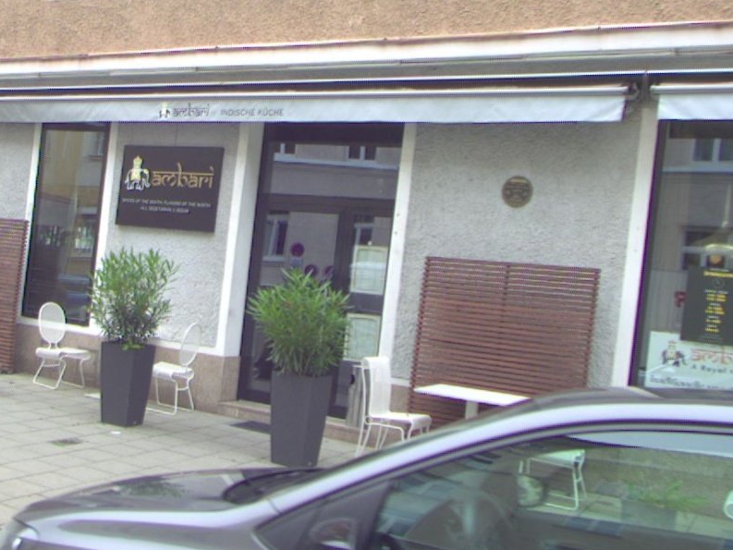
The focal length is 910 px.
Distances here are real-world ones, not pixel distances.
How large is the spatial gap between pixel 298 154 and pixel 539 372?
16.5 feet

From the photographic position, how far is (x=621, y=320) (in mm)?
8376

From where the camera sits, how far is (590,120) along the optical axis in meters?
8.22

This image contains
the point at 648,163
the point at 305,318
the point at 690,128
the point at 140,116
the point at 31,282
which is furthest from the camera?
the point at 31,282

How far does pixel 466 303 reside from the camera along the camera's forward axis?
28.2 feet

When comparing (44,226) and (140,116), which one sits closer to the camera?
(140,116)

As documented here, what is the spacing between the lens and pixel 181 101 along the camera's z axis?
991cm

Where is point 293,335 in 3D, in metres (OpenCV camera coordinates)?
(-0.64, 0.49, 7.78)

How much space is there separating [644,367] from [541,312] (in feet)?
3.30

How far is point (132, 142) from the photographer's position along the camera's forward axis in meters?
10.5

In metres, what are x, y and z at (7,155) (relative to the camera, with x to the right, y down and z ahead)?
(-4.64, -1.51, 11.28)

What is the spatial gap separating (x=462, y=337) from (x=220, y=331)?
269cm

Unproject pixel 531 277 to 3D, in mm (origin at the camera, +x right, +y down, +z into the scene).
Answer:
(1395, 26, 8419)

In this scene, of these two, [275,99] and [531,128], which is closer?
[531,128]

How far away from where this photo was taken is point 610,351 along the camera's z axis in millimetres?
8376

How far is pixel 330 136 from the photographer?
9895 mm

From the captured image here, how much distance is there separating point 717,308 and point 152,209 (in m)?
5.70

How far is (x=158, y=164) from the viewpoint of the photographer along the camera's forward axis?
10.4m

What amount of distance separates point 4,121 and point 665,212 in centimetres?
763

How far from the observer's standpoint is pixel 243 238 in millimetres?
9976

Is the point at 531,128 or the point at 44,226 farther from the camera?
the point at 44,226

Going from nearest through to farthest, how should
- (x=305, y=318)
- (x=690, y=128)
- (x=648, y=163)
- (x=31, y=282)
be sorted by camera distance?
(x=305, y=318) < (x=648, y=163) < (x=690, y=128) < (x=31, y=282)

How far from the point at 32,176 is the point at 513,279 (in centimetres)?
612
